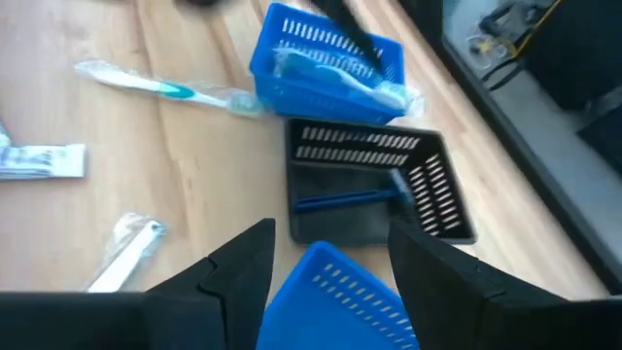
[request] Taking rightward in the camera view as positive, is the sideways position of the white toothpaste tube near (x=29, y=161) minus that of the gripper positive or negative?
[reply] Negative
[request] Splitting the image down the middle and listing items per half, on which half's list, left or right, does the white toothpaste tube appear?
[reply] Left
